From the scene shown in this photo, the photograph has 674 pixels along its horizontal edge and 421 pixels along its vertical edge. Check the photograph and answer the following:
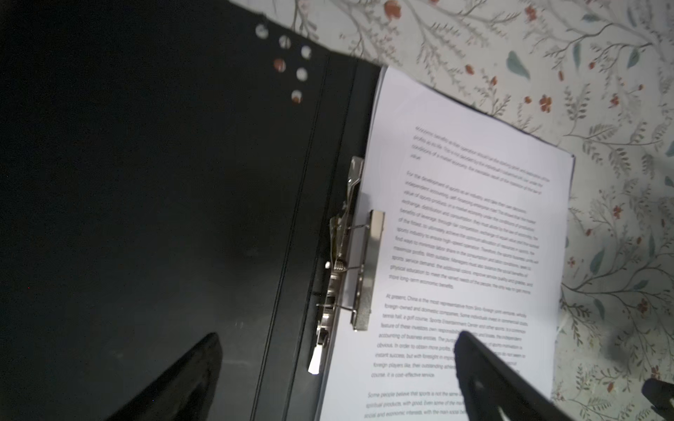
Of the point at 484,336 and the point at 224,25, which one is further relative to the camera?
the point at 484,336

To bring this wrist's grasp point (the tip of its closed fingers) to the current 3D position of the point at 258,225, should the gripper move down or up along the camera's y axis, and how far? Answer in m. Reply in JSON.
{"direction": "up", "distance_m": 0.042}

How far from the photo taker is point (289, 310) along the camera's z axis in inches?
5.98

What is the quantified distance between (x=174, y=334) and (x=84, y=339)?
0.041 meters

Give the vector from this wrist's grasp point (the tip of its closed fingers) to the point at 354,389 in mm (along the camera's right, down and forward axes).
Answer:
(13, 62, 65)

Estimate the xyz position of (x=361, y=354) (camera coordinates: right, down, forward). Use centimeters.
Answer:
(1.7, 9.1, 16.0)

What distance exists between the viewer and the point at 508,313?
202 millimetres

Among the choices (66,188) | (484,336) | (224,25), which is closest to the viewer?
(66,188)

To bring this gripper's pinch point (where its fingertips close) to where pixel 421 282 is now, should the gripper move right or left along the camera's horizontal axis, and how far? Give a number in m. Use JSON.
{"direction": "right", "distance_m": 0.064}

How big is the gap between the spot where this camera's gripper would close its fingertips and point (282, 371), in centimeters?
7.9

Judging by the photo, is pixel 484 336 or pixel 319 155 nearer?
pixel 319 155

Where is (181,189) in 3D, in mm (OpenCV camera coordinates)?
(-90, -11, 137)

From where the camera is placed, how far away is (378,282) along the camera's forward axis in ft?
0.538

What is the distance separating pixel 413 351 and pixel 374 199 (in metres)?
0.110

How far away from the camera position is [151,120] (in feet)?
0.438

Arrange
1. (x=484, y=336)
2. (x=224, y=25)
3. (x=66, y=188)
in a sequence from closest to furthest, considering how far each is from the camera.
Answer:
(x=66, y=188), (x=224, y=25), (x=484, y=336)

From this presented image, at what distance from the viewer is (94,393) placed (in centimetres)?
12.3

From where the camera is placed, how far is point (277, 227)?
0.497ft

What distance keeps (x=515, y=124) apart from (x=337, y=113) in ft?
0.561

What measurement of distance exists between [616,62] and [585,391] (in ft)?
1.072

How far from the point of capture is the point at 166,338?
0.133 m

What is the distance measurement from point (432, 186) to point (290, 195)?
0.346ft

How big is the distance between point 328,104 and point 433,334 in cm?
17.6

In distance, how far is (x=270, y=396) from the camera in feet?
0.485

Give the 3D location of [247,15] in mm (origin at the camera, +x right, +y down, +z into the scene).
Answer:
(-57, -116, 150)

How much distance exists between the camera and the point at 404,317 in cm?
17.2

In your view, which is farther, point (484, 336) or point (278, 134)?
point (484, 336)
